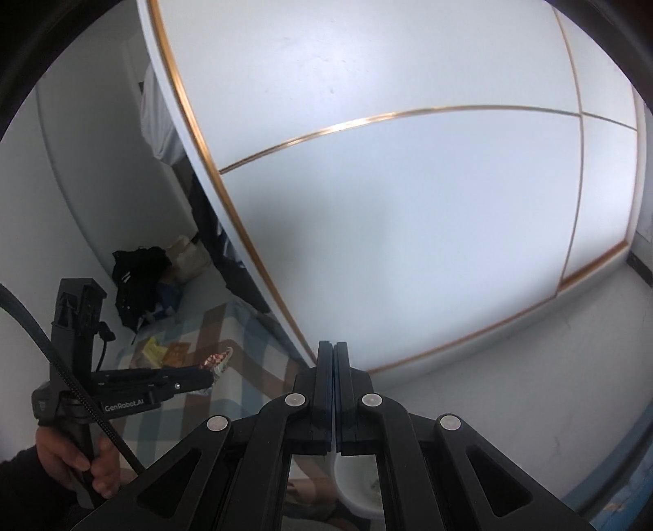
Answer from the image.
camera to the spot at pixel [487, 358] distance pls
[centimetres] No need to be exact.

65 centimetres

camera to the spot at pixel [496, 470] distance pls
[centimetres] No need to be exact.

4 centimetres

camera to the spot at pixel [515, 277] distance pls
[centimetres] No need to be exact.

49 centimetres

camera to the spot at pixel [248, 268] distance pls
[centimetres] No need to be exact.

39 centimetres

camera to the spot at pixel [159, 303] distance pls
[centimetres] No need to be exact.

135 centimetres

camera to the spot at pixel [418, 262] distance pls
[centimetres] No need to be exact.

43 centimetres

